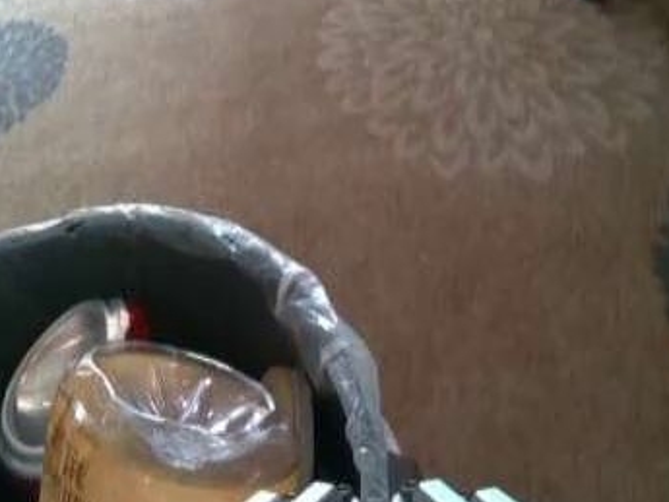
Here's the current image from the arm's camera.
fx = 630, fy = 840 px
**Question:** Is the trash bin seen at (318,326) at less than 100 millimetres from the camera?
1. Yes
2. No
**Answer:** 2

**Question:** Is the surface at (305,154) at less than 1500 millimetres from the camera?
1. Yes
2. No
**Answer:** 1

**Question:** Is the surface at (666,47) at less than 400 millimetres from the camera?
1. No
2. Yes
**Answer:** 1

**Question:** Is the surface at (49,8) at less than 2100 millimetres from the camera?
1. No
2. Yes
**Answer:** 2

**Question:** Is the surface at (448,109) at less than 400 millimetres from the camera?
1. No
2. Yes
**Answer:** 1

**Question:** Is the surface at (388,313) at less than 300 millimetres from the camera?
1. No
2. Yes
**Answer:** 1

